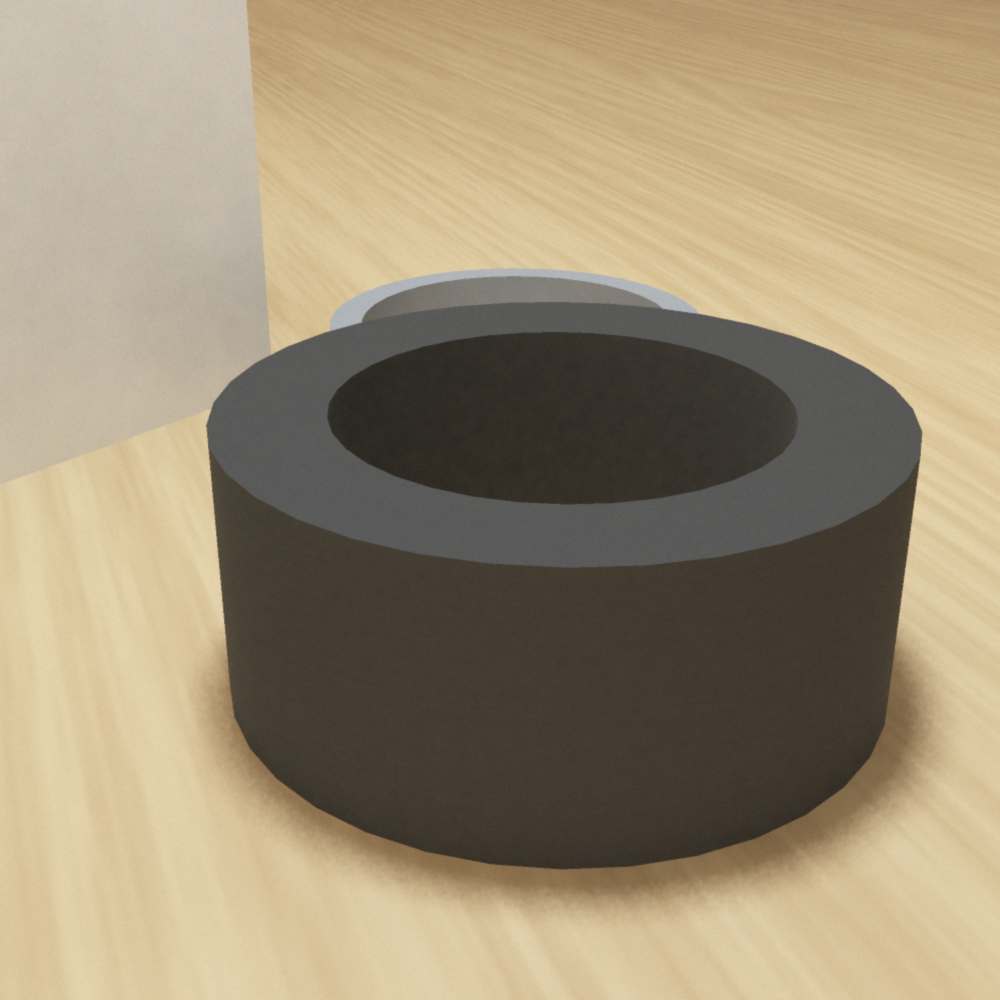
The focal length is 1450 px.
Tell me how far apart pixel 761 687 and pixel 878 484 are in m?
0.034

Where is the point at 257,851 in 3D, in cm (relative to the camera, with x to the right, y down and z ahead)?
(-3.5, 5.0, 20.8)

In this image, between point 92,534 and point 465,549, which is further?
point 92,534

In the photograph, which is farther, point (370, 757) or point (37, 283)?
point (37, 283)

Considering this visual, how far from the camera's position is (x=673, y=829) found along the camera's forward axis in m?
0.204

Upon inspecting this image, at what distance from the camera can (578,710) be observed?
0.633 feet

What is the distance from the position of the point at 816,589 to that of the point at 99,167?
0.658 feet

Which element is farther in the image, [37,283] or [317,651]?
[37,283]

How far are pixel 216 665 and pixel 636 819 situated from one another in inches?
3.46

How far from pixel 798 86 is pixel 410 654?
704 mm

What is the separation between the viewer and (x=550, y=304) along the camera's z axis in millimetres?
285

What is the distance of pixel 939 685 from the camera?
248 millimetres

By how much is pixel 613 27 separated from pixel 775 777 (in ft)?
3.102

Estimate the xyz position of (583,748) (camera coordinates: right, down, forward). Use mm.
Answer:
(11, 34, 196)

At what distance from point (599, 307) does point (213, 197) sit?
115 millimetres

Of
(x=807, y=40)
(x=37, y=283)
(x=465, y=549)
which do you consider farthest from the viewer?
(x=807, y=40)

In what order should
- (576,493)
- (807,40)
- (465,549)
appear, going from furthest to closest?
(807,40) → (576,493) → (465,549)

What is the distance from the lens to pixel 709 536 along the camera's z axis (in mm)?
192

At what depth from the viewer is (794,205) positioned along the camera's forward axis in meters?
0.564

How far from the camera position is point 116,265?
332mm

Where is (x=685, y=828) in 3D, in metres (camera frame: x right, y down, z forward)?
(0.026, 0.046, 0.204)

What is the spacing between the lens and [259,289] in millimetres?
368

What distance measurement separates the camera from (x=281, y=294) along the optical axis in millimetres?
456
